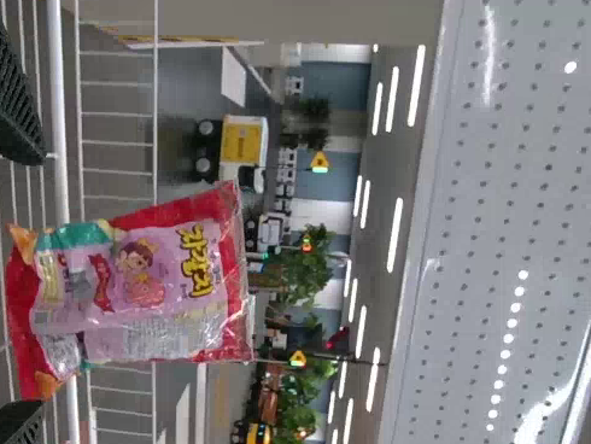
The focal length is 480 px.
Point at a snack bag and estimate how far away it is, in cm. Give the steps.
Pixel: (146, 285)
Edges: (9, 313), (244, 270)
Span in the image = √((244 − 9)² + (313 − 270)²) = 239 px
Real span ≈ 21.2 cm
Depth = focal length × real span / span in the image = 480 × 21.2 / 239 = 42.6 cm
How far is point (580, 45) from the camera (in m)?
0.381
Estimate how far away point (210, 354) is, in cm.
47.3
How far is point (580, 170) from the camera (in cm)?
40.6
